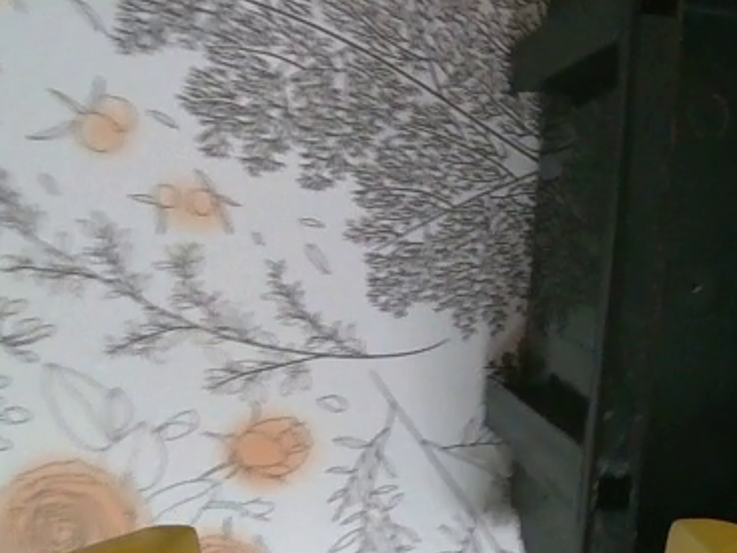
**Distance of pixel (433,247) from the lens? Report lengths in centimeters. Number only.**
21.3

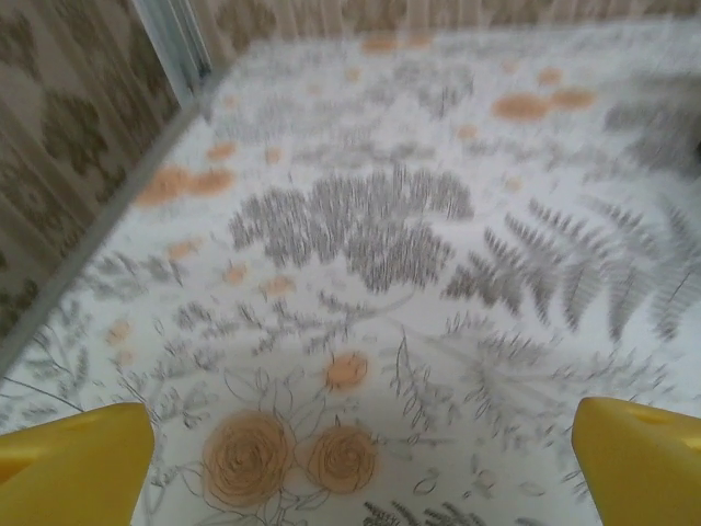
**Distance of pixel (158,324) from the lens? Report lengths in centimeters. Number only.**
23.3

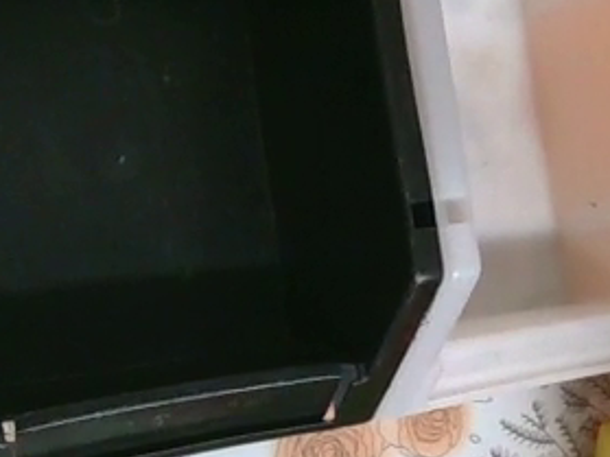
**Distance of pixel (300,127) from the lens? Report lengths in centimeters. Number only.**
26.3

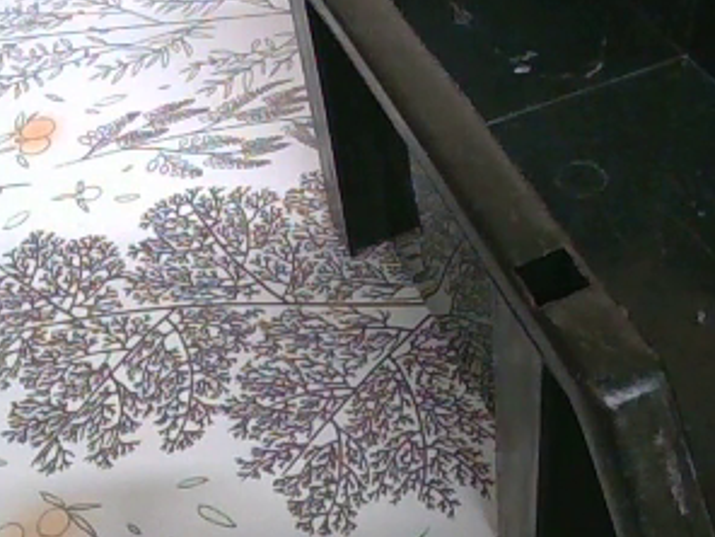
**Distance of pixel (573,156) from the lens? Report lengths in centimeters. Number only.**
23.6

